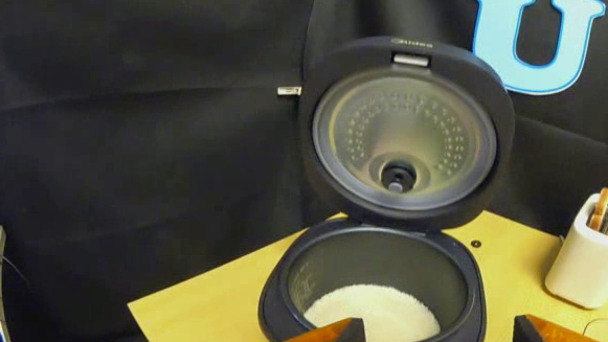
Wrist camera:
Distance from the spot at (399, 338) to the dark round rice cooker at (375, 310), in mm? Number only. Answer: 59
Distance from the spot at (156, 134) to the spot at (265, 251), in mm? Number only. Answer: 464
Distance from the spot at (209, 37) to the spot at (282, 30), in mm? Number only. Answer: 254
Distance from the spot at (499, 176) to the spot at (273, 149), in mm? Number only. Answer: 847
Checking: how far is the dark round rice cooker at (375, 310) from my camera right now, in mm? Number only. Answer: 399
